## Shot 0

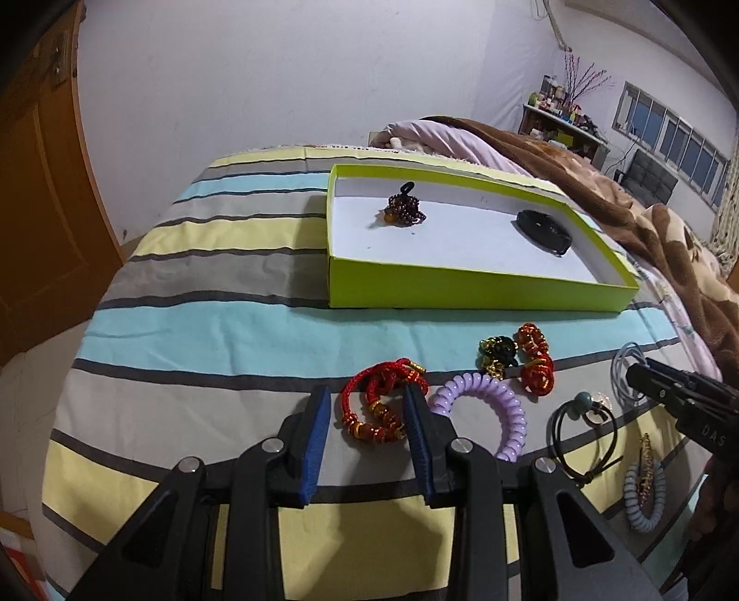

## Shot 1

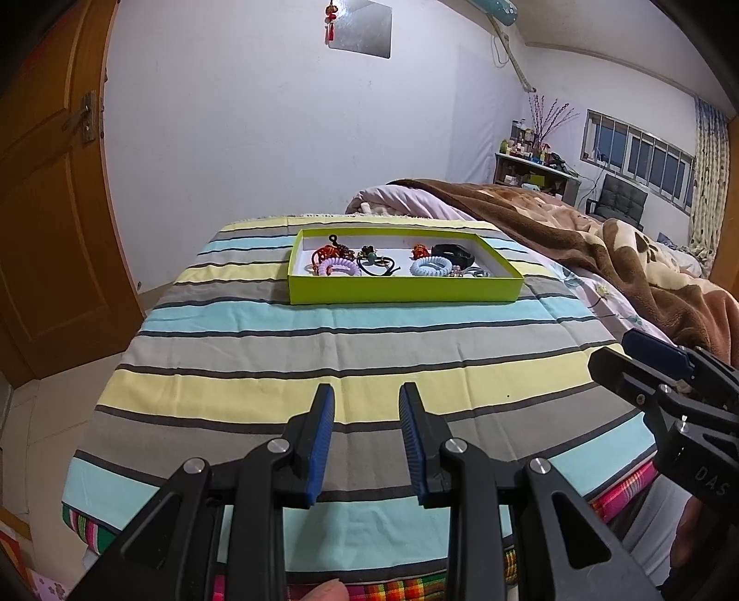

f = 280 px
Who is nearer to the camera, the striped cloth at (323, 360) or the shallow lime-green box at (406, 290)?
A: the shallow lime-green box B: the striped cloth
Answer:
B
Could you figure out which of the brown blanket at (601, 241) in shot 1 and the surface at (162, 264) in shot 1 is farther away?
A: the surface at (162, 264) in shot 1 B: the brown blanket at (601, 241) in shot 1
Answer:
A
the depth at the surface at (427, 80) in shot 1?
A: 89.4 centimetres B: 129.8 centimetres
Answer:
B
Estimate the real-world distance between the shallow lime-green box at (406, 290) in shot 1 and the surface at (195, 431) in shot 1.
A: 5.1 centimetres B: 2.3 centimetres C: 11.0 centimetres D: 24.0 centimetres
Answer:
D
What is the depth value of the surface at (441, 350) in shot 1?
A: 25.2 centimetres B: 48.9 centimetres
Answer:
A
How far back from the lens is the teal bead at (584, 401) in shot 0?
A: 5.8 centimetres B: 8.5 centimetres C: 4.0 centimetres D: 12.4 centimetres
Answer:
D
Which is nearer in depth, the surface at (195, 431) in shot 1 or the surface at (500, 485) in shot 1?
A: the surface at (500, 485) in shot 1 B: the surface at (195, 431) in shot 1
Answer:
A
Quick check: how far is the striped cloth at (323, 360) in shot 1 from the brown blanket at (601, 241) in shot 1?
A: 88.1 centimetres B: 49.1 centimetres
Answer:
A
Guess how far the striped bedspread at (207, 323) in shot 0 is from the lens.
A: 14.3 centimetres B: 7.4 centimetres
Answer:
A
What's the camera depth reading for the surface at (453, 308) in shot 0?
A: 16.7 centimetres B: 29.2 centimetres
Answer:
A
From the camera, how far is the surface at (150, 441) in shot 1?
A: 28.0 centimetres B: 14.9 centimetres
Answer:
B
